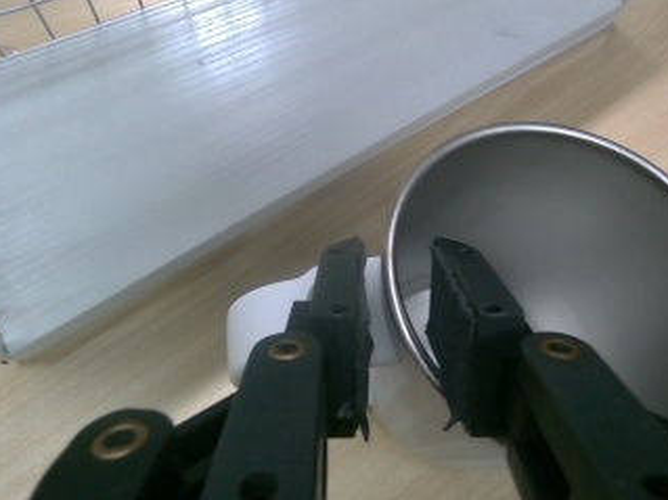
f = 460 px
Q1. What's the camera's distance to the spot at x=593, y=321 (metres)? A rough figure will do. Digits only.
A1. 0.15

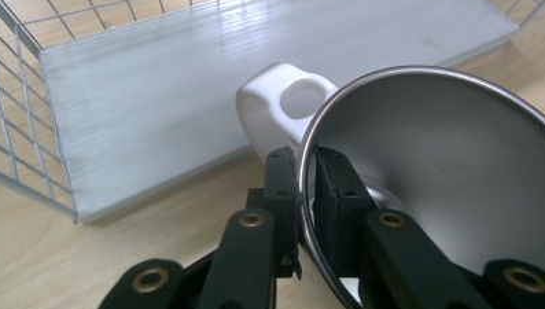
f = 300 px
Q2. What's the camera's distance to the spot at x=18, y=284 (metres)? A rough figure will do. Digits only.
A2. 0.17

